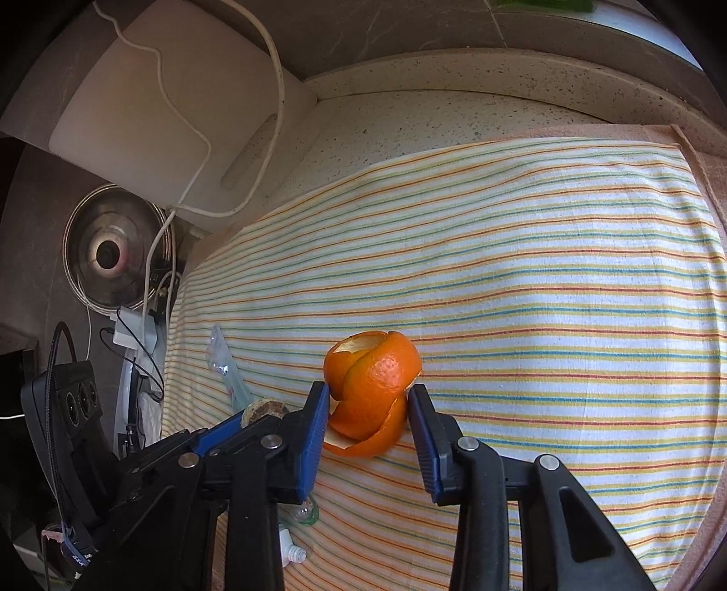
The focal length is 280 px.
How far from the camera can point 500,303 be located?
11.6cm

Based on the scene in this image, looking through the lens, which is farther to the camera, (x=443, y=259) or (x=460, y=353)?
(x=443, y=259)

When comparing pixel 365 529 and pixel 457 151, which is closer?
pixel 365 529

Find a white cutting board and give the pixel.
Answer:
(159, 100)

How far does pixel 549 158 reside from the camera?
0.377ft

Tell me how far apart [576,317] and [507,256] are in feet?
0.15

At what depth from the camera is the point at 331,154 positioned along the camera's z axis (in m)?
0.27

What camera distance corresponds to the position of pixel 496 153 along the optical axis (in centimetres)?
13.7

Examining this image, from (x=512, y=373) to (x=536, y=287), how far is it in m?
0.04

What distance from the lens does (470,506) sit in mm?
51

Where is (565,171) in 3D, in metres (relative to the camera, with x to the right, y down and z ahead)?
(0.107, -0.078, 0.107)

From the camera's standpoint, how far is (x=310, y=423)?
0.287 ft

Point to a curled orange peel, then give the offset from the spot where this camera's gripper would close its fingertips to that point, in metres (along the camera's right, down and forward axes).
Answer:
(373, 391), offset (0.002, -0.006, -0.019)

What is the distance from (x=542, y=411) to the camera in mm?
91

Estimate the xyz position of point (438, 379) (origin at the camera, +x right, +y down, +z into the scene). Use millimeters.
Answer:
(34, 30, 125)

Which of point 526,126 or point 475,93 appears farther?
point 475,93

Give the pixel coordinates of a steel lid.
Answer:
(109, 250)

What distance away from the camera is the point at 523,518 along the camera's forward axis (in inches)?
2.13

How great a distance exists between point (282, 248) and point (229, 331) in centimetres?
9.8
